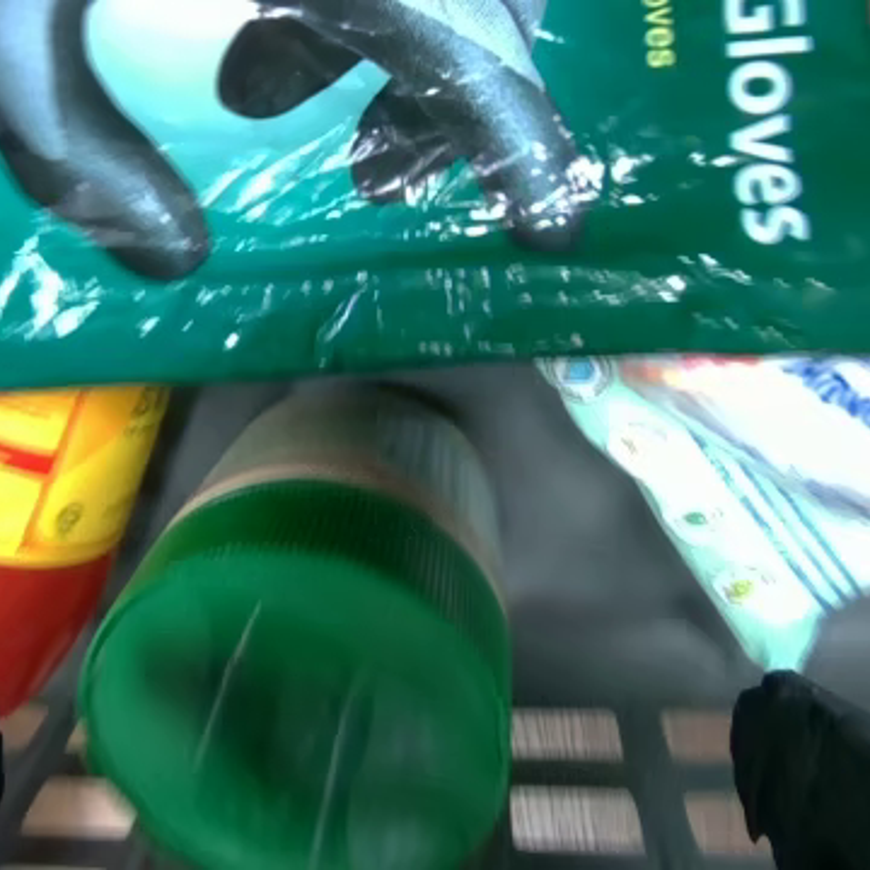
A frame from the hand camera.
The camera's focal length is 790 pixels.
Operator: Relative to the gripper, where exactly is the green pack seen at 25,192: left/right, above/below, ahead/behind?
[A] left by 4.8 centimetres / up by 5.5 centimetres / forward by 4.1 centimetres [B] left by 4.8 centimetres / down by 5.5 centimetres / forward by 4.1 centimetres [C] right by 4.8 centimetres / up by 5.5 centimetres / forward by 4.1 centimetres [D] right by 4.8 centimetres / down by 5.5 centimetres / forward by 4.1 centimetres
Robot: A
